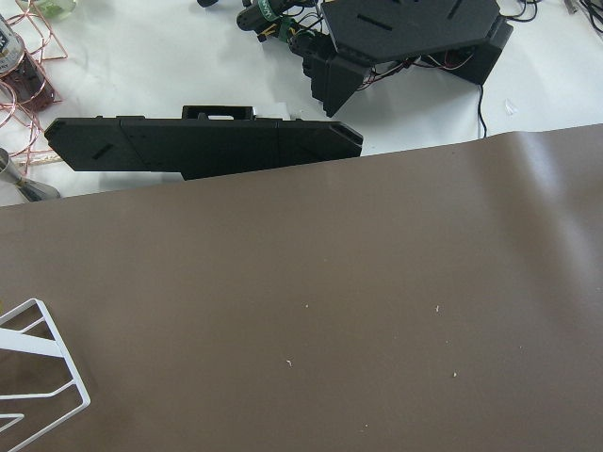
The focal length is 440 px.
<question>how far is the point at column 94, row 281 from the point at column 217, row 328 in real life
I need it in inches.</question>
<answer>6.0 in</answer>
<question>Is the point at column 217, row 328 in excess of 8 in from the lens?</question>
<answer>yes</answer>
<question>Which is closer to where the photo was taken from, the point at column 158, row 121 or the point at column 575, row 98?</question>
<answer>the point at column 158, row 121</answer>
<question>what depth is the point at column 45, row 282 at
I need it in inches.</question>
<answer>19.6 in</answer>
